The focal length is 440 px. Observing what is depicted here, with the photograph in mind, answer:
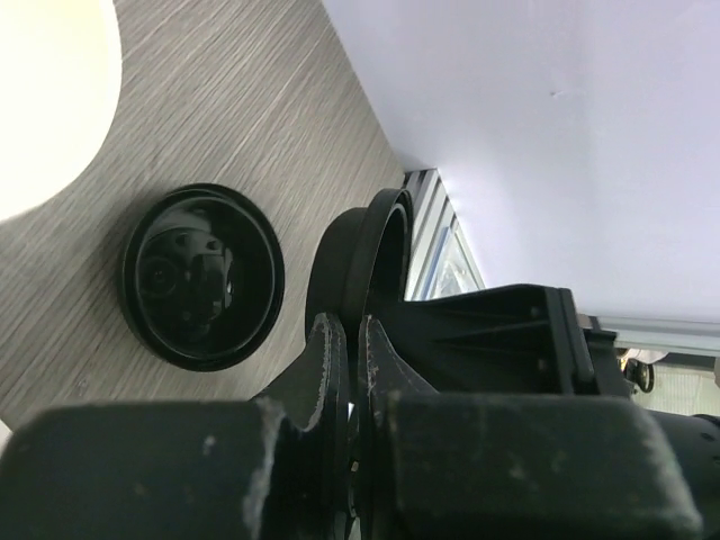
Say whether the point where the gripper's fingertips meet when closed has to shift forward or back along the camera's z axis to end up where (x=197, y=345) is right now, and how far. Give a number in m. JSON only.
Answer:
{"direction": "forward", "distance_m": 0.064}

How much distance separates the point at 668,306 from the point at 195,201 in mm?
576

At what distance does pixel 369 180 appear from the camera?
1.229ft

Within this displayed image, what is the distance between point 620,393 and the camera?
0.486 feet

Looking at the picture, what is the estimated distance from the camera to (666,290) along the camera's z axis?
1.719 ft

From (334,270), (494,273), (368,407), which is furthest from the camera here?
(494,273)

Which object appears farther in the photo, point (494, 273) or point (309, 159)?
point (494, 273)

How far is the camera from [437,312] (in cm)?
19.1

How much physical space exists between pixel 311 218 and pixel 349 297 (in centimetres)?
17.6

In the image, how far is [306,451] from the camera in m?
0.046

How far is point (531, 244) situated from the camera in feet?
1.769

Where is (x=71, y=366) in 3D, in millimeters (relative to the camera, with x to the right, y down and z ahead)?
(-119, 39, 180)

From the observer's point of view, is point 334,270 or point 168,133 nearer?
point 334,270

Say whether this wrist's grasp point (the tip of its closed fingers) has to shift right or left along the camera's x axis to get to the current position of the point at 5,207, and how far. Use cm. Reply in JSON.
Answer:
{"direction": "left", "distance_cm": 6.7}

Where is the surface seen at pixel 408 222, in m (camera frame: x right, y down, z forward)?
(0.022, -0.023, 0.202)

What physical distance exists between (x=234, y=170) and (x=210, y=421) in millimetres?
236

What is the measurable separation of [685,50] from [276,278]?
0.332m

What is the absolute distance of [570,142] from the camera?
1.337ft

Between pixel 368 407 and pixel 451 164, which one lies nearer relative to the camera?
pixel 368 407

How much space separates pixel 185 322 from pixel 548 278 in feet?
1.622

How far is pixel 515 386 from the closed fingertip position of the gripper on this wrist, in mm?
63

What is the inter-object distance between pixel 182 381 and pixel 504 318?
16.0 cm

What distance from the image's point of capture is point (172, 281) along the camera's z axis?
0.691 ft

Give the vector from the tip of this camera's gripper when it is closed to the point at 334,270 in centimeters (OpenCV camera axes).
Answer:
(-0.6, -1.9, 0.2)

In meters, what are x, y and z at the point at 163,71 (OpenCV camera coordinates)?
(-0.096, -0.098, 0.212)

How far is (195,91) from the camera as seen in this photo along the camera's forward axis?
0.746ft

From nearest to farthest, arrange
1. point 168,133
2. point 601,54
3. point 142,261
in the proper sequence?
point 142,261 < point 168,133 < point 601,54
